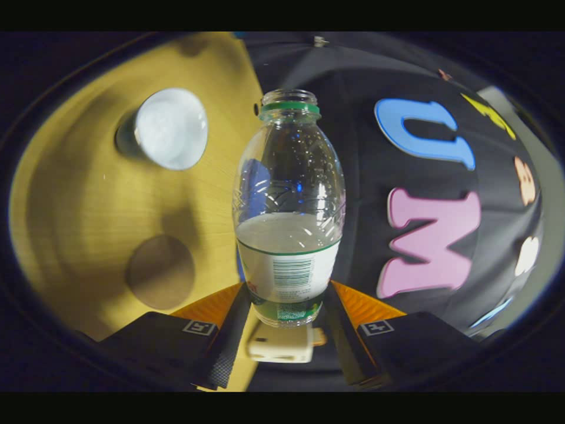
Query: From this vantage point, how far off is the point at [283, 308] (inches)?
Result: 4.5 in
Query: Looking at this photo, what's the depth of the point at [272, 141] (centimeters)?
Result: 9.0 cm
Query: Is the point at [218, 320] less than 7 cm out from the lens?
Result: No
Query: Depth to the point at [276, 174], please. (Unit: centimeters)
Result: 8.9 cm
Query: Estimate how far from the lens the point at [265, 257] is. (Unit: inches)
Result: 3.8 in
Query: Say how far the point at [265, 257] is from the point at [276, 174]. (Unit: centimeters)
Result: 4.7 cm
